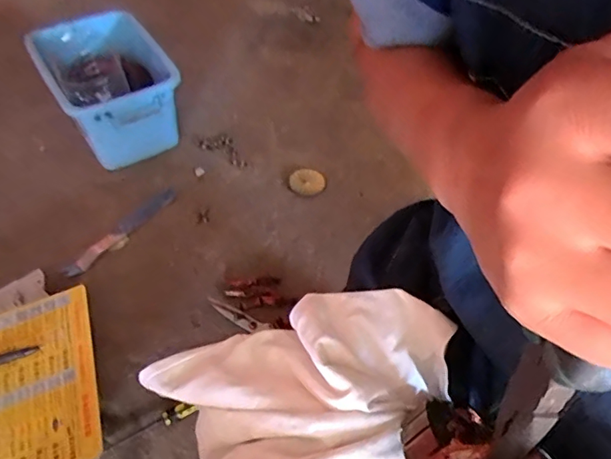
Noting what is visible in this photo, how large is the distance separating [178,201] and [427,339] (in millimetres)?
643

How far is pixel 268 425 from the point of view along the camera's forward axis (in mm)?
293

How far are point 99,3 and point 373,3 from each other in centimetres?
118.8

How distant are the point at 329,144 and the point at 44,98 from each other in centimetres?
58.7

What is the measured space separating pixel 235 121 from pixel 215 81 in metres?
0.129

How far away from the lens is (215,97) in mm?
1011

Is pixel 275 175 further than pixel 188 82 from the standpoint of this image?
No

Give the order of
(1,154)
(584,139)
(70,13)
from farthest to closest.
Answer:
(70,13)
(1,154)
(584,139)

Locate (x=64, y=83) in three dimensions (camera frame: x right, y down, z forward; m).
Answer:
(-0.367, -0.222, 0.775)

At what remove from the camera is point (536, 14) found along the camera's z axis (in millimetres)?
192

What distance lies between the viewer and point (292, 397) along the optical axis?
0.984ft

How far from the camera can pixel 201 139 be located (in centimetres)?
96.1

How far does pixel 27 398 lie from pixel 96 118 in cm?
43.6

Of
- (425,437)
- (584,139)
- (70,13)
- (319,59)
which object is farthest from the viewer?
(70,13)

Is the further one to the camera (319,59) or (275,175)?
(319,59)

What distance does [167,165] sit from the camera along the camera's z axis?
93.7cm

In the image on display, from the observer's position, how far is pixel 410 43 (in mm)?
297

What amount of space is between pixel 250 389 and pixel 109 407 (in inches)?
17.28

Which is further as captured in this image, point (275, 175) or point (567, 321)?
point (275, 175)

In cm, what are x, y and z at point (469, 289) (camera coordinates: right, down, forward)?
(8.7, 3.1, 25.8)

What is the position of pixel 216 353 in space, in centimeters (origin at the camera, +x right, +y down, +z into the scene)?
(-6.2, 8.6, 34.8)

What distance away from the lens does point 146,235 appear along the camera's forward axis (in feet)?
2.697

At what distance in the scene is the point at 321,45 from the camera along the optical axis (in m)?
1.238
